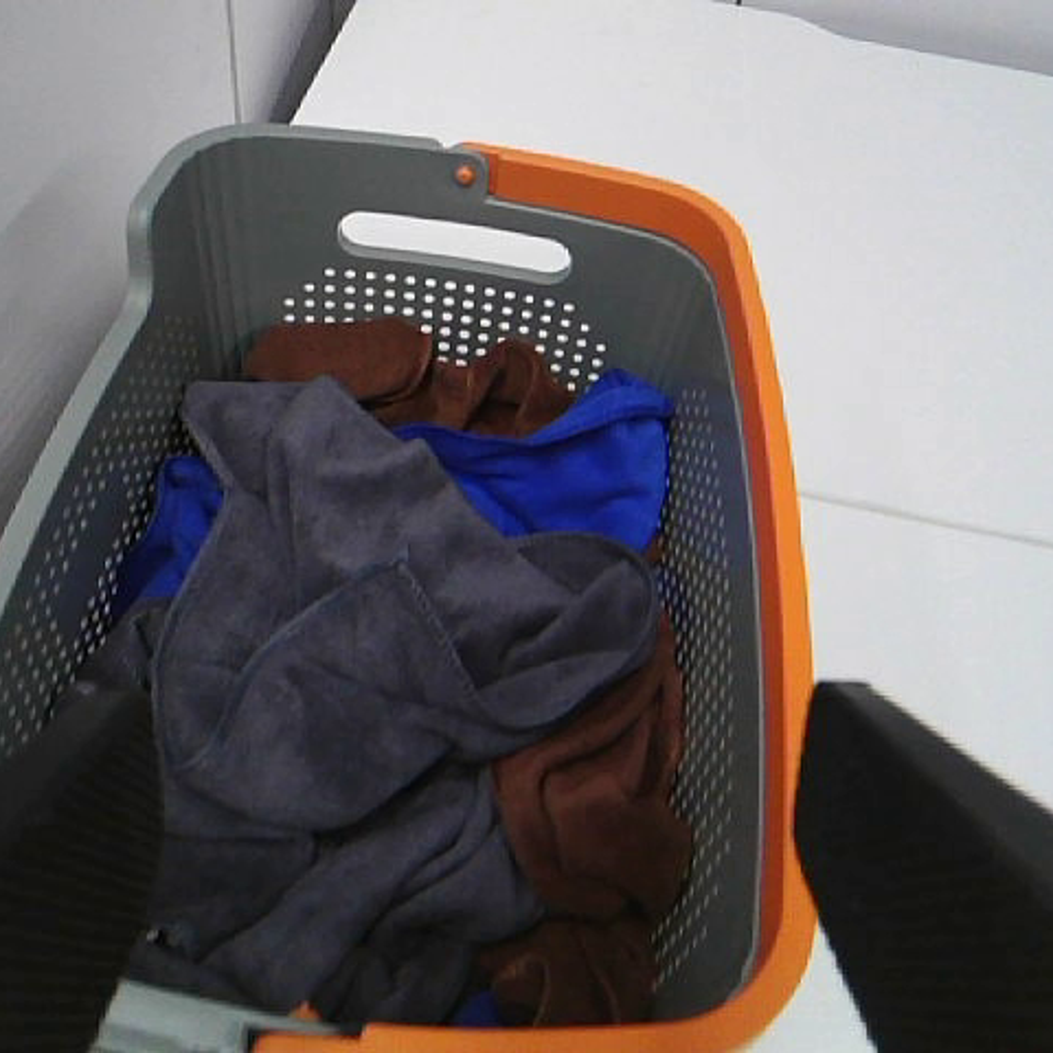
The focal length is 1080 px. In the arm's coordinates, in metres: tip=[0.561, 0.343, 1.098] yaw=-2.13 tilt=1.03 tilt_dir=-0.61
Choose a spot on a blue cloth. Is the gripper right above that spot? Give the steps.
Blue cloth: pixel (591, 472)
Spot straight below the gripper: below the picture
Gap right in the picture ~ 0.088 m
Gap up in the picture ~ 0.278 m
Picture right, in the arm's axes = (cos(yaw), sin(yaw)) = (cos(-2.13), sin(-2.13)) = (-0.531, -0.848)
Picture up, in the arm's axes = (-sin(yaw), cos(yaw)) = (0.848, -0.531)
Move = gap right * picture right + gap up * picture up = 0.088 * (-0.531, -0.848) + 0.278 * (0.848, -0.531) = (0.189, -0.222) m
New position = tip + move = (0.561, 0.343) + (0.189, -0.222) = (0.750, 0.121) m
Distance to move = sqrt(0.189**2 + (-0.222)**2) = 0.292 m
Lined up (within 0.02 m)? 0.292 >= 0.02, so no
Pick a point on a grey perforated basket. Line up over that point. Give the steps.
Grey perforated basket: pixel (240, 251)
Spot straight below the gripper: below the picture
Gap right in the picture ~ -0.089 m
Gap up in the picture ~ 0.364 m
Picture right, in the arm's axes = (cos(yaw), sin(yaw)) = (cos(-2.13), sin(-2.13)) = (-0.531, -0.848)
Picture up, in the arm's axes = (-sin(yaw), cos(yaw)) = (0.848, -0.531)
Move = gap right * picture right + gap up * picture up = -0.089 * (-0.531, -0.848) + 0.364 * (0.848, -0.531) = (0.356, -0.118) m
New position = tip + move = (0.561, 0.343) + (0.356, -0.118) = (0.917, 0.225) m
Distance to move = sqrt(0.356**2 + (-0.118)**2) = 0.375 m
Lined up to begin with (within 0.02 m)? 0.375 >= 0.02, so no
